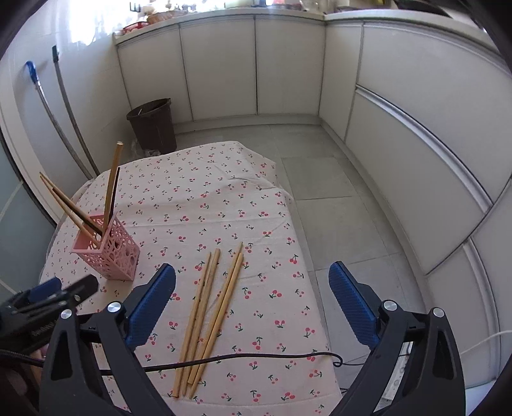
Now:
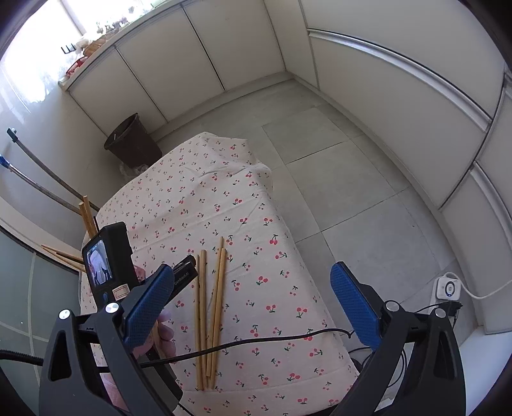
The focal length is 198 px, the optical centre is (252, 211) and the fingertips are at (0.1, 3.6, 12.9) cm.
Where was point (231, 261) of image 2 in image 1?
[247, 268]
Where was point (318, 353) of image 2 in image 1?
[317, 375]
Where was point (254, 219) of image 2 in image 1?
[278, 235]
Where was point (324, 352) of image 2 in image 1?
[323, 375]
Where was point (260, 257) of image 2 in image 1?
[278, 272]
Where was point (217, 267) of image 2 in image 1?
[230, 270]
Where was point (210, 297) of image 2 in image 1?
[214, 298]
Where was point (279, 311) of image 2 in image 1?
[287, 328]
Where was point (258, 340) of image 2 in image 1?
[259, 355]
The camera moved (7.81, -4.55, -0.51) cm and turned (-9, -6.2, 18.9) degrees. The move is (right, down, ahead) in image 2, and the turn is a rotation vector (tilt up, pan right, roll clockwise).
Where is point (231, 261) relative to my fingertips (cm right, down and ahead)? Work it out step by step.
Same point in image 1: (247, 268)
Lens distortion: small
With the camera's turn undone = (247, 268) rotated by (9, 6.2, -18.9) degrees = (281, 231)
Parallax in x = 281 - 231 = 50 px
Pixels from centre = 281 - 252 = 29 px
Depth = (focal length * move right - pixels from centre * move ahead) / parallax = (198 * 7.81 - 29 * (-0.51)) / 50 = (1546.38 - (-14.79)) / 50 = 1561.17 / 50 = 31.2 cm
Right of the camera ≈ -3.4 cm
Down from the camera ≈ 8.1 cm
From the fingertips = (right, down, depth) - fingertips = (-3.4, 8.1, 31.2) - (0.1, 3.6, 12.9) = (-3.5, 4.5, 18.3) cm
Is that point where the fingertips would close? no
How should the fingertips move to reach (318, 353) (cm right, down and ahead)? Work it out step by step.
Same point in image 1: (317, 375)
Lens distortion: too large to triangulate
Estimated depth ≈ 20.0 cm
Right of the camera ≈ 8.7 cm
Down from the camera ≈ 18.8 cm
From the fingertips = (right, down, depth) - fingertips = (8.7, 18.8, 20.0) - (0.1, 3.6, 12.9) = (8.6, 15.2, 7.1) cm
Is that point where the fingertips would close? no
